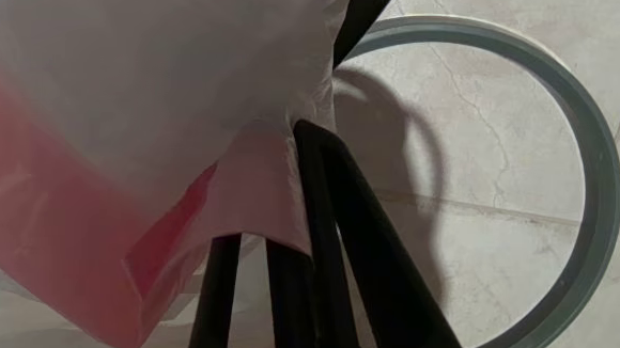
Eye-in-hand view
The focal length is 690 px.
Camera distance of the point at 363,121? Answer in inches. From the lens, the point at 363,121 is about 16.5 in away.
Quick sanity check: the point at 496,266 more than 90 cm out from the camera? No
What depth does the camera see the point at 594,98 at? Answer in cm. The point at 594,98 sits 42.9 cm from the camera.
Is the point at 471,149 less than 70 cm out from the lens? Yes
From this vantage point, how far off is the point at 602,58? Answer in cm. In camera coordinates, the point at 602,58 has a depth of 42.0 cm.
